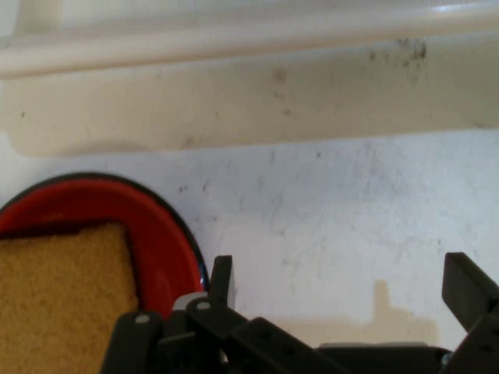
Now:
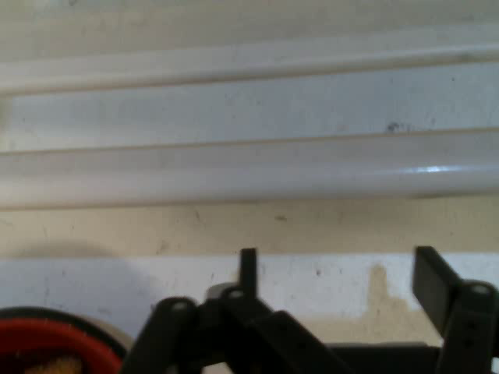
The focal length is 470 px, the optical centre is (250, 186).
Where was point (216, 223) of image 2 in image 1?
[232, 119]
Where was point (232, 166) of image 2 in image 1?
[243, 29]
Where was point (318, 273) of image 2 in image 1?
[318, 155]
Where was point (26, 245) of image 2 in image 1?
[74, 145]
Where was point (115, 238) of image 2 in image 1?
[147, 136]
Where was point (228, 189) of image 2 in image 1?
[240, 48]
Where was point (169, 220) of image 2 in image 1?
[192, 119]
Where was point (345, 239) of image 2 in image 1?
[342, 127]
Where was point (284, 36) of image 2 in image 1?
out of view
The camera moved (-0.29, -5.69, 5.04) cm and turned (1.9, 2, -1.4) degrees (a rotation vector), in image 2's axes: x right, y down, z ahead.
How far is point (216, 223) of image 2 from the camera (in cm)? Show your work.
Match in image 1: (232, 119)
Lens distortion: small
Without the rotation = (232, 119) rotated by (-1.9, -2, 1.4) degrees = (217, 134)
Shift in y = 134 - 223 = -89 px
Pixels from centre = 134 - 186 = -52 px
Depth = (focal length * move down - pixels from centre * move ahead) / shift = (470 * (-5.69) - (-52) * 5.04) / (-89) = (-2674.3 - (-262.08)) / (-89) = -2412.22 / (-89) = 27.1 cm
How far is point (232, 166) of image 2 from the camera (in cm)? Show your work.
Match in image 1: (243, 29)
Lens distortion: small
Without the rotation = (243, 29) rotated by (-1.9, -2, 1.4) degrees = (230, 46)
Shift in y = 46 - 166 = -120 px
Pixels from centre = 46 - 186 = -140 px
Depth = (focal length * move down - pixels from centre * move ahead) / shift = (470 * (-5.69) - (-140) * 5.04) / (-120) = (-2674.3 - (-705.6)) / (-120) = -1968.7 / (-120) = 16.4 cm
